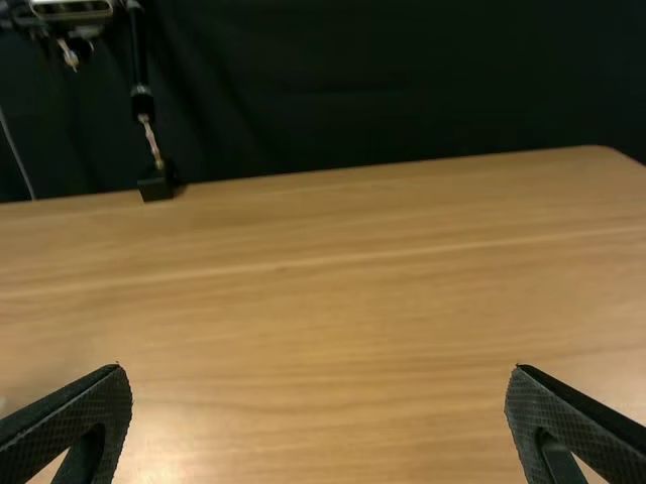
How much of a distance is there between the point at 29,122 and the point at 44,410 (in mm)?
810

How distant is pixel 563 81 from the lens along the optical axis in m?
0.633

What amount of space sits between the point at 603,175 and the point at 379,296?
1.280ft

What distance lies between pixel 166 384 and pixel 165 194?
345 millimetres

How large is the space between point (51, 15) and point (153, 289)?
1.034 feet

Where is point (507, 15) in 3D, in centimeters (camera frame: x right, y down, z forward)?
(28.9, -34.7, 58.8)

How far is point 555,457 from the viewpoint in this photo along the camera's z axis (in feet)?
0.261

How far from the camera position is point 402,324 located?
0.347 metres

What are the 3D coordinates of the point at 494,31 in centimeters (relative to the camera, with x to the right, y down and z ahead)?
(27.5, -32.9, 60.0)

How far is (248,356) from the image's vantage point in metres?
0.334

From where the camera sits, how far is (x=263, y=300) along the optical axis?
38.8 centimetres

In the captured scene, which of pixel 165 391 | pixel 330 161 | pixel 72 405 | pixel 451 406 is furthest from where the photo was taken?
pixel 330 161

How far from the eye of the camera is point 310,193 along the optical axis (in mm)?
565

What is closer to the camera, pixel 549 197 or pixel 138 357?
pixel 138 357

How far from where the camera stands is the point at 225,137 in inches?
27.96

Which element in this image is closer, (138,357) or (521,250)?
(138,357)

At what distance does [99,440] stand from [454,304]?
1.075ft

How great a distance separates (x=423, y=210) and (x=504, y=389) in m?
0.262

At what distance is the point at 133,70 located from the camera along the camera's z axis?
0.577 m

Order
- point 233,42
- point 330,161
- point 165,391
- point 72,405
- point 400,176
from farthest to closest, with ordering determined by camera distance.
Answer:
point 330,161 → point 233,42 → point 400,176 → point 165,391 → point 72,405

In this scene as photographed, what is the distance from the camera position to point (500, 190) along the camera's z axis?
522 millimetres

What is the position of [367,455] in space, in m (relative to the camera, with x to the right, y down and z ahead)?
(0.034, 0.140, 0.256)

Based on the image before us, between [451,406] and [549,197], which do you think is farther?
[549,197]
